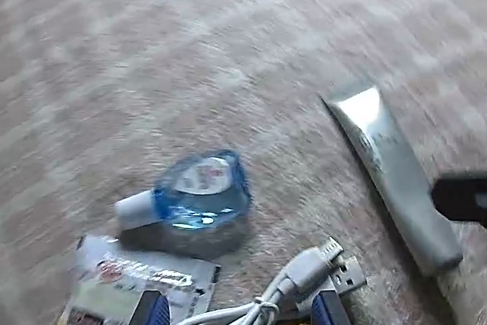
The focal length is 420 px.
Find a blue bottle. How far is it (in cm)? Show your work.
Location: (205, 189)
Endpoints: (118, 220), (246, 177)
Size in pixels = √((246 - 118)² + (220 - 177)²) = 135 px
True size ≈ 5.4 cm
Distance from the camera = focal length · true size / size in pixels = 420 · 5.4 / 135 = 16.8 cm
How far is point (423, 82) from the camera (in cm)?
19.0
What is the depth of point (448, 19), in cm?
20.6
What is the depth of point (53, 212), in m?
0.177
